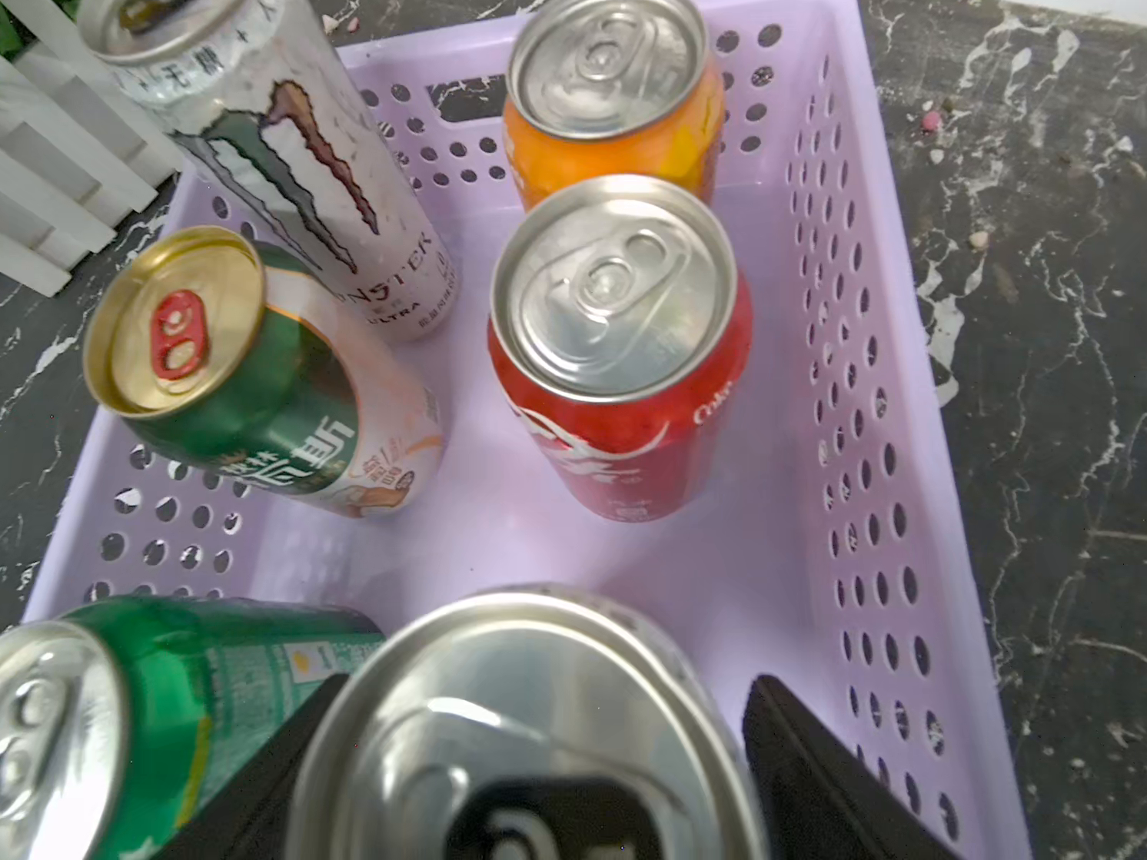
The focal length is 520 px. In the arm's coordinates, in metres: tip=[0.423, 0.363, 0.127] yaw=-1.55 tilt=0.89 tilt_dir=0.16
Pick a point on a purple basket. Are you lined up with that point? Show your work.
Purple basket: at (868, 336)
Going straight down, the gripper lands at: (556, 699)
Offset right in the picture ≈ 0.086 m
Offset up in the picture ≈ 0.086 m
Picture right, in the arm's axes = (cos(yaw), sin(yaw)) = (cos(-1.55), sin(-1.55)) = (0.021, -1.000)
Picture up, in the arm's axes = (-sin(yaw), cos(yaw)) = (1.000, 0.021)
Move = offset right × picture right + offset up × picture up = 0.086 × (0.021, -1.000) + 0.086 × (1.000, 0.021) = (0.088, -0.084) m
Target = tip + move = (0.423, 0.363) + (0.088, -0.084) = (0.511, 0.279) m
Distance to move = √(0.088² + (-0.084)²) = 0.122 m
Lined up (within 0.02 m)? 0.122 ≥ 0.02, so no
